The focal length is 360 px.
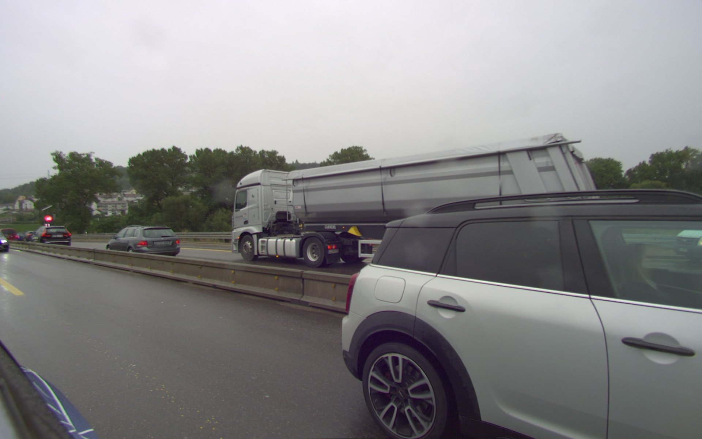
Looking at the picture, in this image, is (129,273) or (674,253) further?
(129,273)

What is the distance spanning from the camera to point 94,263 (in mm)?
13975

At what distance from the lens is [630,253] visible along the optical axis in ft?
5.93

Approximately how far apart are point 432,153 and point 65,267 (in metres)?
13.8

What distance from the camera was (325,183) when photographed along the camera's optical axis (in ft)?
38.7

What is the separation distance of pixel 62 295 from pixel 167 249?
19.4 ft

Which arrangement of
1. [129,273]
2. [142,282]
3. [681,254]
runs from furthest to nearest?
[129,273]
[142,282]
[681,254]

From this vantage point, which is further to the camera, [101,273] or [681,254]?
[101,273]

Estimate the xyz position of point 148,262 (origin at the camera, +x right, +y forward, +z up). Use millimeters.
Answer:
(-5885, 10913, -1296)

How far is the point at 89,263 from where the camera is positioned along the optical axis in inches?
567

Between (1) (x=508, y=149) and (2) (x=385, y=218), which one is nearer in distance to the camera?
(2) (x=385, y=218)

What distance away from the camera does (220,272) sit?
828 cm

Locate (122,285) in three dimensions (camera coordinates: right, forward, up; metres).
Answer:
(-5.63, 9.21, -1.65)

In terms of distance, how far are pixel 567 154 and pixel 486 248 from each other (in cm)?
648

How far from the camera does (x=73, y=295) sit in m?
7.86

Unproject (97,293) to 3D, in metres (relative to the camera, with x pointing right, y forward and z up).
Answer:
(-5.50, 8.10, -1.63)

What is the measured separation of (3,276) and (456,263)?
46.3ft

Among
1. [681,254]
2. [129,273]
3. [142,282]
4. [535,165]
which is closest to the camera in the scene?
[681,254]

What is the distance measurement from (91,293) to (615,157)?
36.6 ft

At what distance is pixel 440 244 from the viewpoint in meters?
2.58

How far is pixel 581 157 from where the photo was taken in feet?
23.3

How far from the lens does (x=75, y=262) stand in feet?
51.7

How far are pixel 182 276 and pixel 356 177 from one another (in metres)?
5.49
